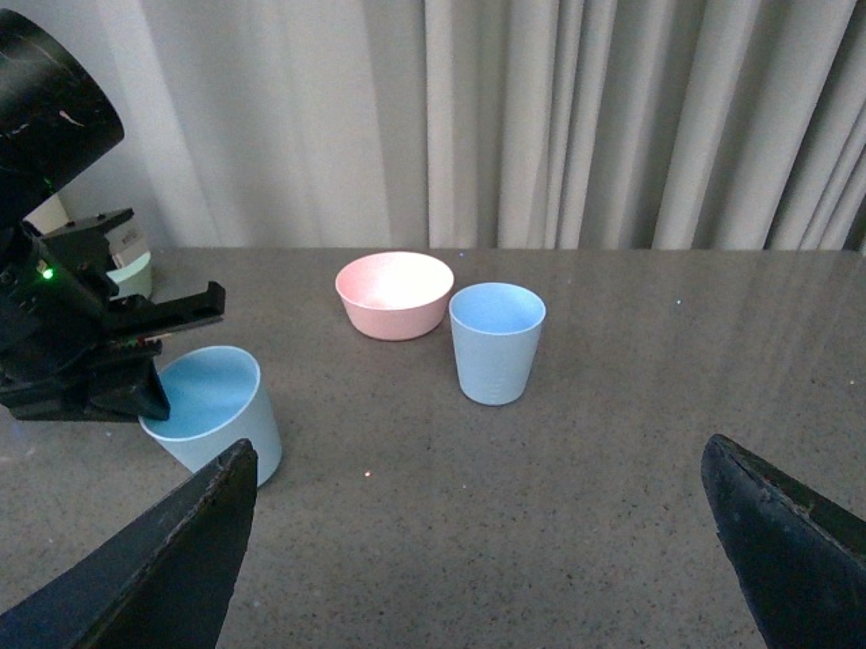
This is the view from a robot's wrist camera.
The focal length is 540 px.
Question: What lateral offset do the fingertips have to make up to be aligned with the cup at x=497, y=318? Use cm.
Answer: 4.7 cm to the right

Question: Forward gap along the gripper's pointing direction between gripper tips and the cup at x=497, y=318? Use cm.
Answer: around 34.2 cm

